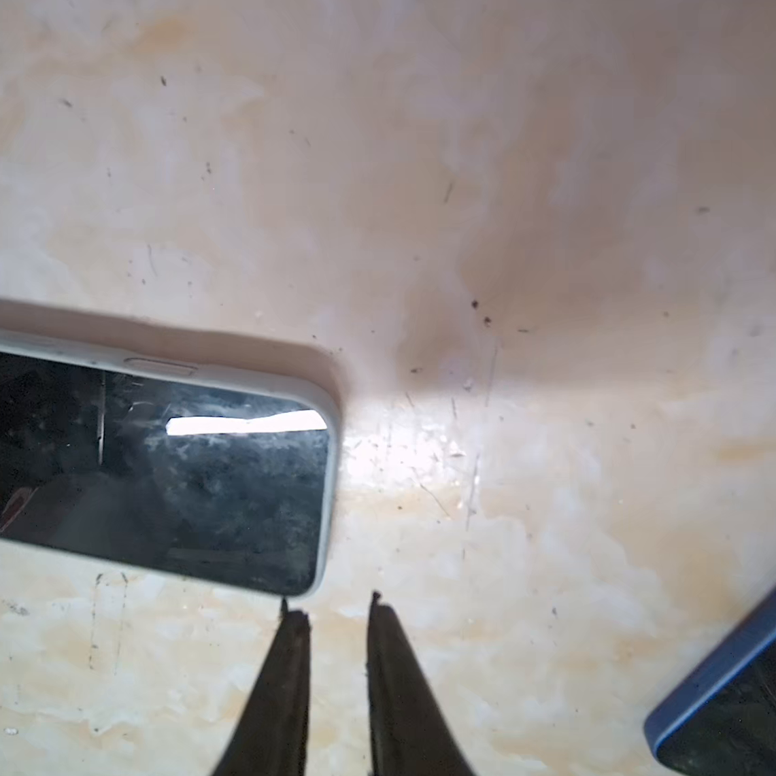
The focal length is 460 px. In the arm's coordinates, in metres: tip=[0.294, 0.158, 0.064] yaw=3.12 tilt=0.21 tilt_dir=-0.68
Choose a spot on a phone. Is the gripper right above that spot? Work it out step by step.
Phone: at (109, 453)
Spot straight below the gripper: (361, 495)
Offset right in the picture ≈ -0.078 m
Offset up in the picture ≈ 0.013 m
Picture right, in the arm's axes = (cos(yaw), sin(yaw)) = (cos(3.12), sin(3.12)) = (-1.000, 0.022)
Picture up, in the arm's axes = (-sin(yaw), cos(yaw)) = (-0.022, -1.000)
Move = offset right × picture right + offset up × picture up = -0.078 × (-1.000, 0.022) + 0.013 × (-0.022, -1.000) = (0.078, -0.015) m
Target = tip + move = (0.294, 0.158) + (0.078, -0.015) = (0.372, 0.143) m
Distance to move = √(0.078² + (-0.015)²) = 0.079 m
Lined up (within 0.02 m)? 0.079 ≥ 0.02, so no
